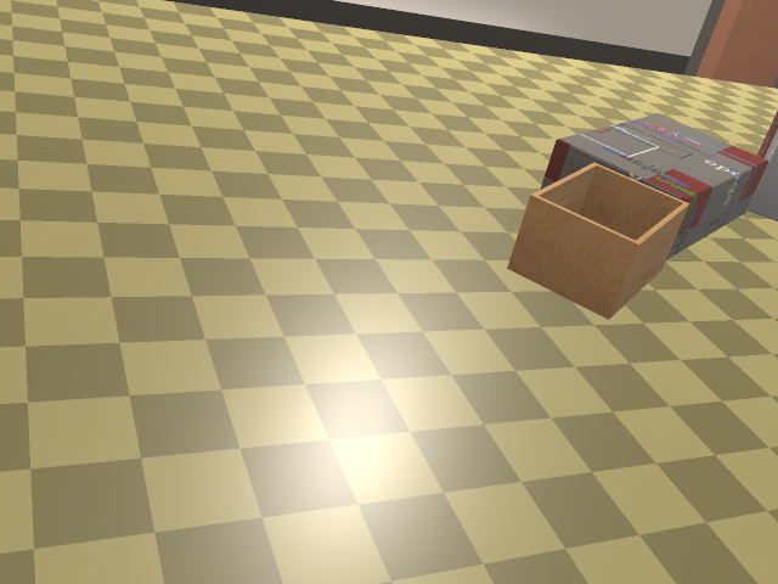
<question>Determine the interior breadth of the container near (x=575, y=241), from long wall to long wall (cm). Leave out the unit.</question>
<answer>4.2</answer>
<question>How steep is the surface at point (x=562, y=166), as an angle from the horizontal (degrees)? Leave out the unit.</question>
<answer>90</answer>
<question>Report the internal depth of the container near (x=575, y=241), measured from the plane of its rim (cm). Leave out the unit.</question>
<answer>3.1</answer>
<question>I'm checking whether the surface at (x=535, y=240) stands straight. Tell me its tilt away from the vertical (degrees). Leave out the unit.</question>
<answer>0</answer>
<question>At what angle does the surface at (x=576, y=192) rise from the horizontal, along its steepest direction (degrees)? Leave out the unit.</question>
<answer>90</answer>
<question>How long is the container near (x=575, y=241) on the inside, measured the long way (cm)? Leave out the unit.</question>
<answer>6.2</answer>
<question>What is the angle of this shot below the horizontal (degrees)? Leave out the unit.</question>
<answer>30</answer>
